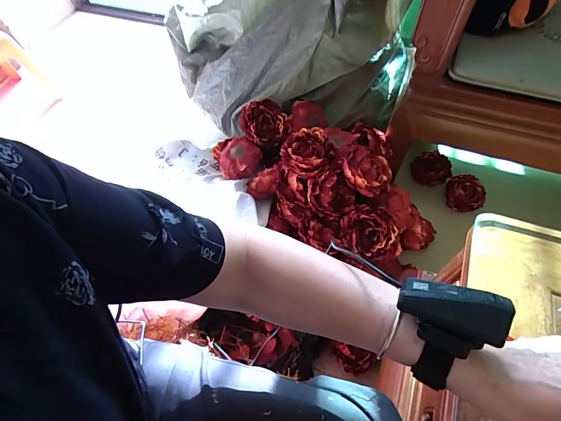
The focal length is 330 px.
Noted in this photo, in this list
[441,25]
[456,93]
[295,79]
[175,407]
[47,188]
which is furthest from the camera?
[295,79]

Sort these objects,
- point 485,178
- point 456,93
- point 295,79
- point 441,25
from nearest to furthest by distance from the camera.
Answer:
1. point 441,25
2. point 456,93
3. point 295,79
4. point 485,178

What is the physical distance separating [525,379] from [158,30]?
1862mm

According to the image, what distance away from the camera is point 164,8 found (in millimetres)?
1685

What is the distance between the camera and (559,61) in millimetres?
715

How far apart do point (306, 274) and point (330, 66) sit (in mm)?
723

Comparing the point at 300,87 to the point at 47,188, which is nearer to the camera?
the point at 47,188

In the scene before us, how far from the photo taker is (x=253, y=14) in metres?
0.792

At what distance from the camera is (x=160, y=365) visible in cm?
40.8

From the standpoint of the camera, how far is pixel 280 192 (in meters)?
0.739

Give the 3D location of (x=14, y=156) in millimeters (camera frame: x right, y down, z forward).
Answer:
(-159, -32, 196)

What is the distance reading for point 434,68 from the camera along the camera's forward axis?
685 millimetres

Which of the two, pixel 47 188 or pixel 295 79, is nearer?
pixel 47 188

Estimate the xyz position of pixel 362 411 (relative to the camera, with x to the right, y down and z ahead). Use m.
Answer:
(0.087, 0.213, 0.348)

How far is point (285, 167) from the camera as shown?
0.703m

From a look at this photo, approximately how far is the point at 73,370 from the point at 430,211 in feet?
3.305

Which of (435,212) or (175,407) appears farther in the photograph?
(435,212)

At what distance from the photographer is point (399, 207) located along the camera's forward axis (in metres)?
0.679

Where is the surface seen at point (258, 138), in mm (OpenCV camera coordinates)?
(-56, -179, 817)

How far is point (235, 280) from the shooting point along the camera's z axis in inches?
11.39

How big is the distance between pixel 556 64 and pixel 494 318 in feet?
2.565

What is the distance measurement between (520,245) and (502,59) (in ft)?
1.820

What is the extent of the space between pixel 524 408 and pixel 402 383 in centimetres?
29.0
